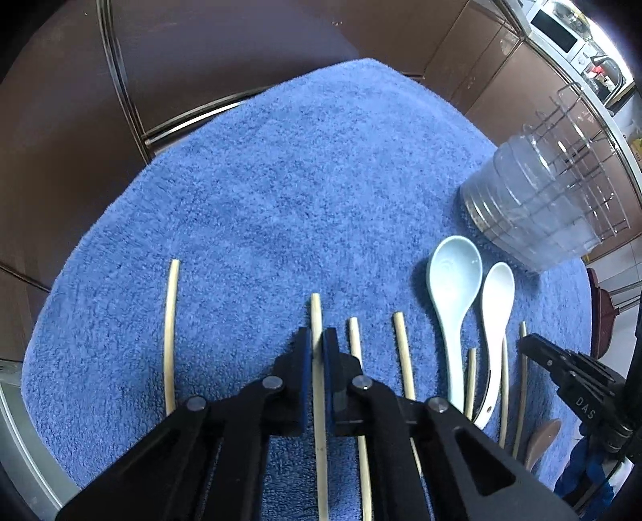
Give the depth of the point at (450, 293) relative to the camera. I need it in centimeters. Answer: Maybe 14.4cm.
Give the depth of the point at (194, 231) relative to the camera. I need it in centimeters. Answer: Maybe 13.3cm.
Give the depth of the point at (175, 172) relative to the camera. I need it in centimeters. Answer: Maybe 14.1cm.
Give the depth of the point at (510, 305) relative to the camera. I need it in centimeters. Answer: Maybe 15.4cm.
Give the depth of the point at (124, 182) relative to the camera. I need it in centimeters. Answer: Maybe 21.2cm.
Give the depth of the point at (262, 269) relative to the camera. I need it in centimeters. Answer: Maybe 13.5cm.
